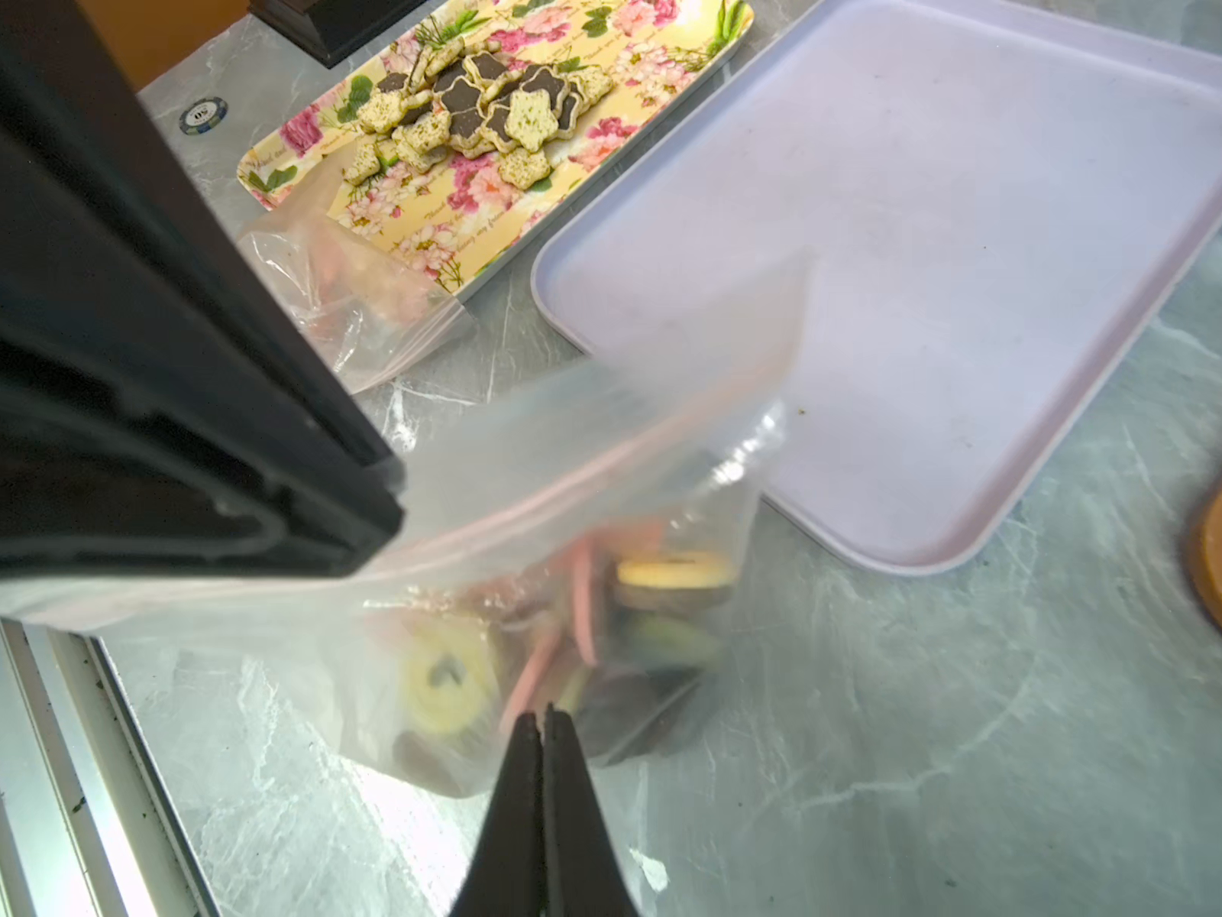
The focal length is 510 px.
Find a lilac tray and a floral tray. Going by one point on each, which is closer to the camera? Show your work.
Lilac tray: at (1000, 163), depth ≈ 25.5 cm
Floral tray: at (450, 218), depth ≈ 30.6 cm
Compare the depths: 25.5 < 30.6
Closer to the camera: lilac tray
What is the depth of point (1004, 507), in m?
0.181
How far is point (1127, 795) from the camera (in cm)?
15.6
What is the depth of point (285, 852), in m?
0.190
